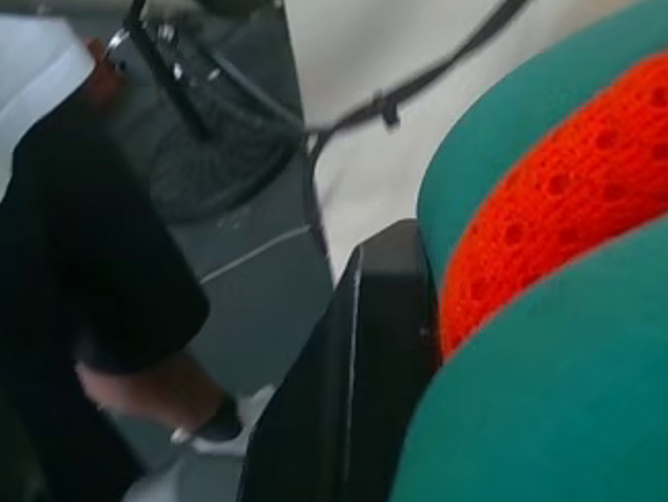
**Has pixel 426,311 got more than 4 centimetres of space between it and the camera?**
Yes.

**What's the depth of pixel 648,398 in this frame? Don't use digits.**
Five centimetres.

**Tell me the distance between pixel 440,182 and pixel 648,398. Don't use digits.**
Four centimetres.

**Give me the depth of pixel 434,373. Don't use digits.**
Seven centimetres.

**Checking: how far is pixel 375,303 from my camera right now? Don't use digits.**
Seven centimetres.

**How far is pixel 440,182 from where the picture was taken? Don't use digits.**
Eight centimetres.

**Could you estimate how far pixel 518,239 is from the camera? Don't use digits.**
Six centimetres.

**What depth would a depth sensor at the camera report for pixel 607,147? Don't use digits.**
Six centimetres.

